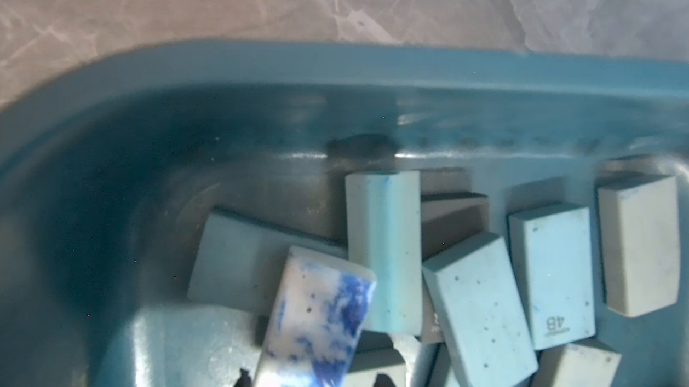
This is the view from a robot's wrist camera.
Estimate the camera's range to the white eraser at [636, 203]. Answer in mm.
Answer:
The white eraser at [636, 203] sits about 128 mm away.
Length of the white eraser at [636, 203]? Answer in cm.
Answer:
It's 4.7 cm long.
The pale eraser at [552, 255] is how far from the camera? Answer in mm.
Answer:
125 mm from the camera.
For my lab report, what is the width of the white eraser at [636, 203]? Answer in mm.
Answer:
Approximately 27 mm.
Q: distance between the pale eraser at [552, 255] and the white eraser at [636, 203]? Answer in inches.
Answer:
My estimate is 1.4 in.
